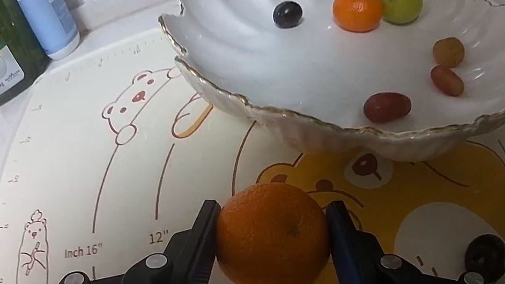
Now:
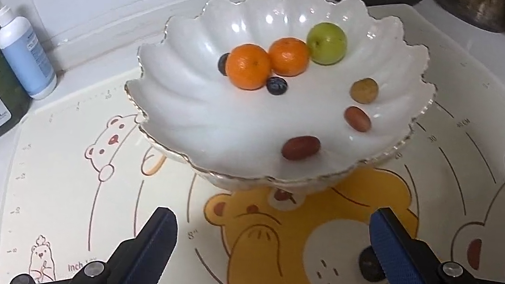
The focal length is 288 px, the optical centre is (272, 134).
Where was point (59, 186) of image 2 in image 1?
[66, 151]
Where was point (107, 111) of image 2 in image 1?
[135, 66]
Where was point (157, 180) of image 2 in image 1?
[192, 144]
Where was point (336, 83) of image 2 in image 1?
[413, 43]
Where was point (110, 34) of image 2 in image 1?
out of view
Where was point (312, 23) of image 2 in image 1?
out of view
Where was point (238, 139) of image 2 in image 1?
[302, 96]
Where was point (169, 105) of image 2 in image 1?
[214, 51]
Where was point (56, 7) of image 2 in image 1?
out of view
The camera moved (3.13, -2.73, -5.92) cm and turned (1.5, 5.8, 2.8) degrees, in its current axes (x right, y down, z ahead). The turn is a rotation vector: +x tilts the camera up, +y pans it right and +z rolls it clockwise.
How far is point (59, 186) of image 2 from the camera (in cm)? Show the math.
Same point in image 1: (66, 151)
Lens distortion: too large to triangulate
Depth by eye ≈ 24.1 cm
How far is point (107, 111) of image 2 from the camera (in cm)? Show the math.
Same point in image 1: (135, 66)
Lens distortion: too large to triangulate
Depth by eye ≈ 31.1 cm
